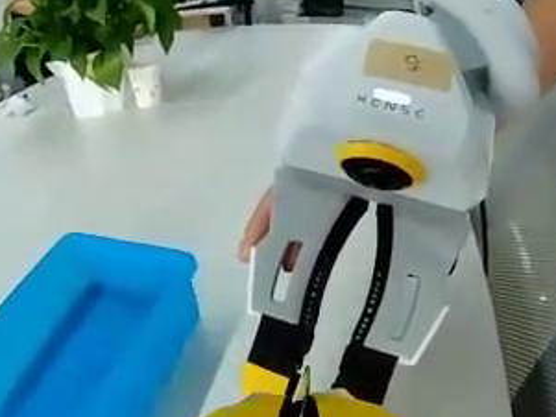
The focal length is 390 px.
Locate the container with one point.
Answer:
(76,349)

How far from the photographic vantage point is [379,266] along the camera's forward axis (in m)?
0.15

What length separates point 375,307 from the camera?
0.15m

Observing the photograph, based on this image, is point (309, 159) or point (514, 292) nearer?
point (309, 159)

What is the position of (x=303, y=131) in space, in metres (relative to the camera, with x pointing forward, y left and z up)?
(0.112, -0.007, 0.022)

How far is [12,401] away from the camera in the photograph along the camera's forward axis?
0.653 ft

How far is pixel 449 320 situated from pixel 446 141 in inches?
7.99

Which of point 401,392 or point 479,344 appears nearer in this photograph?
point 401,392

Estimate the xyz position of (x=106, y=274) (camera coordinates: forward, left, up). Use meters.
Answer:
(0.285, 0.136, -0.051)

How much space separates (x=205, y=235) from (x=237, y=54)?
860 millimetres

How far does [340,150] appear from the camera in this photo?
110 millimetres

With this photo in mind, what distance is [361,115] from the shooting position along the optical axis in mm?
100

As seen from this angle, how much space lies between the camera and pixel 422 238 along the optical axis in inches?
5.84

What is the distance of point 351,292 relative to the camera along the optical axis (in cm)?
28.7

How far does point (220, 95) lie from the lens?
2.383ft

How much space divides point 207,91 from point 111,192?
1.292 ft

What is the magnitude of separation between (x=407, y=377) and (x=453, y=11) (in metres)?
0.21

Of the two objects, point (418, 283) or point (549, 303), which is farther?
point (549, 303)
